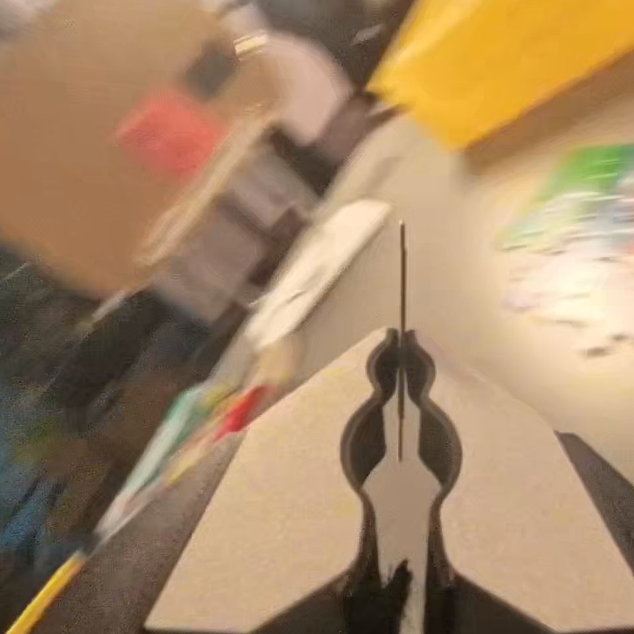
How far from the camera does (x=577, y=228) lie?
0.324 meters

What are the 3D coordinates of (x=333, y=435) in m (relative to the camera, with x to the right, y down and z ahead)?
(0.004, 0.022, 0.094)

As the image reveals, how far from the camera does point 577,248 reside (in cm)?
31.2

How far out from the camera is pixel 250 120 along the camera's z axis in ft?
2.106

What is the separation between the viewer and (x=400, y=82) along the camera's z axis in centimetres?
52.8

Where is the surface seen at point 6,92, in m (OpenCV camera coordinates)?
(-0.301, -0.218, 0.637)

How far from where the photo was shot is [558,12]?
41.3 centimetres

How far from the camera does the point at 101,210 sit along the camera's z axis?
25.00 inches

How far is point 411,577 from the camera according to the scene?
25.3 cm

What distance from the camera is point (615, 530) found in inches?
2.64

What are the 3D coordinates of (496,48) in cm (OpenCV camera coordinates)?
(15.7, -22.1, 45.8)

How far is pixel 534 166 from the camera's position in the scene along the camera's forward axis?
42.0 centimetres
